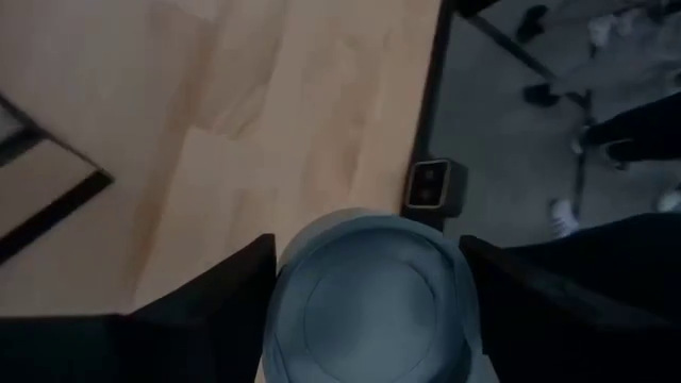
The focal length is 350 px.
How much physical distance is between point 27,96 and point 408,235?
23.2 centimetres

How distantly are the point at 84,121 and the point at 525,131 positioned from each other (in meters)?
1.827

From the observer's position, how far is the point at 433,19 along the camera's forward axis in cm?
35.9

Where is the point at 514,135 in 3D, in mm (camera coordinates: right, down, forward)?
(820, -283, 1636)

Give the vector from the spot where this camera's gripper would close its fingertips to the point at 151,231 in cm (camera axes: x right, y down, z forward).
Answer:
(-13.6, 0.5, 11.5)

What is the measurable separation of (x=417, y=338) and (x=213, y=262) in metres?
0.180

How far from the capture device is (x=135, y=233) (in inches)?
8.68

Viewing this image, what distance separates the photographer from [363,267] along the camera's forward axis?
10.1 cm

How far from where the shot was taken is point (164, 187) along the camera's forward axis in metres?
0.230

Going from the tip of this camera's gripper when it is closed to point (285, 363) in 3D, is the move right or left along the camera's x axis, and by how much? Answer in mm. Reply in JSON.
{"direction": "left", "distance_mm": 26}

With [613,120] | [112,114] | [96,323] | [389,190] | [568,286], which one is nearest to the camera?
[96,323]

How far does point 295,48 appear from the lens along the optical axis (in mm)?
282

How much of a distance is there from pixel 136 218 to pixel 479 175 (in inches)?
58.21

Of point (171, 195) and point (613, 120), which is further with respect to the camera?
point (613, 120)

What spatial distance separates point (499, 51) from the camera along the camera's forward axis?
5.292 feet

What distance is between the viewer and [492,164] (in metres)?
1.549

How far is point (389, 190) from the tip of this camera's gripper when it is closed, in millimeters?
217

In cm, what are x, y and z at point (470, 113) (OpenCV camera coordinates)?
(55.8, -35.5, 149.5)

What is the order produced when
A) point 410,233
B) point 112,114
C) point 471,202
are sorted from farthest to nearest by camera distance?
point 471,202
point 112,114
point 410,233

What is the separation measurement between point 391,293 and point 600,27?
2.569 metres

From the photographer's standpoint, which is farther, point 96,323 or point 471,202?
point 471,202

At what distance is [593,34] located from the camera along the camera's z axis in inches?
78.08

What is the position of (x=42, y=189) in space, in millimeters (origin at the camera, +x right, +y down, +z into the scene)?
(-175, -3, 198)

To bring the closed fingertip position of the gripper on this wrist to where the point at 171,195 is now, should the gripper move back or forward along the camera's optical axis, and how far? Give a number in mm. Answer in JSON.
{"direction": "forward", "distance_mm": 123}

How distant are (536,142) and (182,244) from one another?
6.124 feet

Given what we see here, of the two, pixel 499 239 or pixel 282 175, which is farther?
pixel 499 239

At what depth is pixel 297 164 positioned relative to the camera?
0.279 metres
